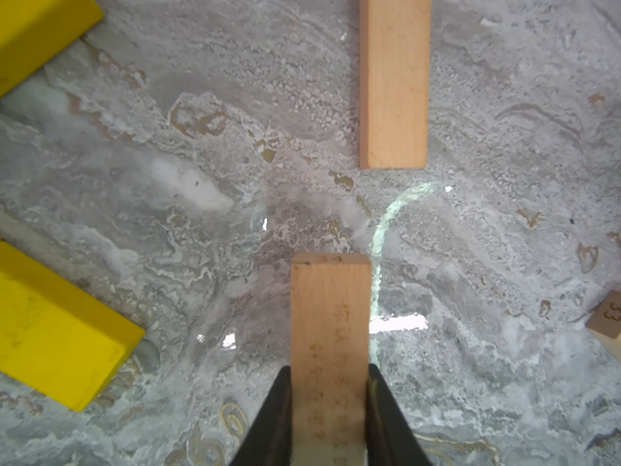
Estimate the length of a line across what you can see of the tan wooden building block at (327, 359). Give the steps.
Physical size ≈ 2.4 cm
Edge pixels: (290, 359), (368, 359)
Size in pixels = 368 − 290 = 78 px
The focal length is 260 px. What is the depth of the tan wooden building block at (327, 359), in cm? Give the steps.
Distance from the camera = focal length × physical size ÷ size in pixels = 260 × 2.4 ÷ 78 = 8.0 cm
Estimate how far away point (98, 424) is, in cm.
11.3
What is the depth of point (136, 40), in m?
0.10
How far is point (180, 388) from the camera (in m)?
0.12
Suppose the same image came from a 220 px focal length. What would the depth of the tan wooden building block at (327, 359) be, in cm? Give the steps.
Distance from the camera = focal length × physical size ÷ size in pixels = 220 × 2.4 ÷ 78 = 6.8 cm
